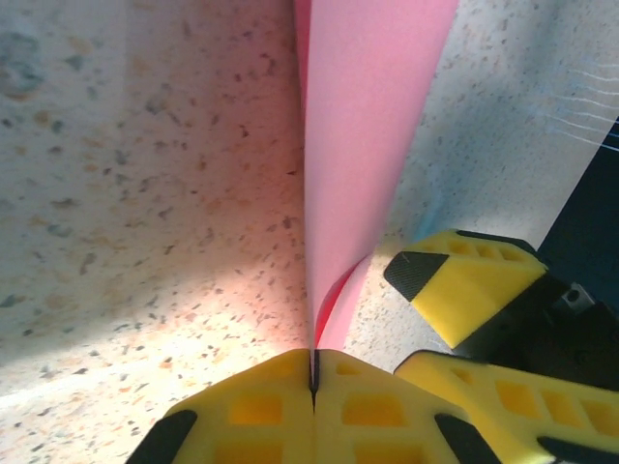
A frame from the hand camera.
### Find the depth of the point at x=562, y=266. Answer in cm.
Approx. 60.3 cm

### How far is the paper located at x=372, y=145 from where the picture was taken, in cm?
Approx. 12.4 cm

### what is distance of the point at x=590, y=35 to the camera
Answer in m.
Approx. 0.239 m

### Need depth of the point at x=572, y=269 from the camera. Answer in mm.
Approx. 596 mm

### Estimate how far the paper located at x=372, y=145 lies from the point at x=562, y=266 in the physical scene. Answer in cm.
Approx. 62.3 cm

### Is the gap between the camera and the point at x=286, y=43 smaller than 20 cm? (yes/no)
Yes

